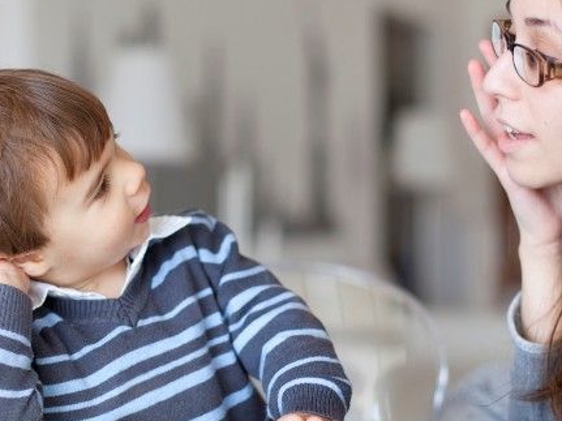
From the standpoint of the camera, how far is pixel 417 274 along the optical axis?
789cm

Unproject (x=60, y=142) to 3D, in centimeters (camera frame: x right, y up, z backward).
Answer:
(-21, 7, -111)

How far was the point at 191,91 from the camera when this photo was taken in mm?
4638

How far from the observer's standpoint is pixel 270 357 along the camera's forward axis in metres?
1.17

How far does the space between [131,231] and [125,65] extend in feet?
8.64

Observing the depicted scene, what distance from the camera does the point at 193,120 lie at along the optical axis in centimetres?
462

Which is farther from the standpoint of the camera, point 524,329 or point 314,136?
point 314,136

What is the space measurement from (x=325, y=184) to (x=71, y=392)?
4828 millimetres

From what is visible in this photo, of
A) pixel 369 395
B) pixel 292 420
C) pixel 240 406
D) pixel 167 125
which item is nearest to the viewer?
pixel 292 420

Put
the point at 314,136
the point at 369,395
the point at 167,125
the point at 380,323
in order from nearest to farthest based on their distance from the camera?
the point at 369,395, the point at 380,323, the point at 167,125, the point at 314,136

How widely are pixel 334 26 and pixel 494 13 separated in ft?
9.83

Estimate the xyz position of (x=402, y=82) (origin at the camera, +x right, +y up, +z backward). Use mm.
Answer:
(806, 848, -7547)

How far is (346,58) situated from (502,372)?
4.69 metres

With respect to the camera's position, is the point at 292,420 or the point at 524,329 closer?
the point at 292,420

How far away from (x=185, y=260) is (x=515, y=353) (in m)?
0.44

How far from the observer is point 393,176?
7.02m

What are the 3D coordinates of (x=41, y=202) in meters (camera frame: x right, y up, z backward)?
(-0.24, 0.01, -1.11)

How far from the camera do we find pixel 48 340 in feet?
3.72

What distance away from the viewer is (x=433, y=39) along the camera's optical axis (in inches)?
315

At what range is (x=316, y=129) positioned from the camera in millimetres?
5821

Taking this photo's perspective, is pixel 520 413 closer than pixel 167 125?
Yes

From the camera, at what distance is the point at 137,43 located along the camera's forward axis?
4290 millimetres

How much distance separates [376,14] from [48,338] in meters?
5.78
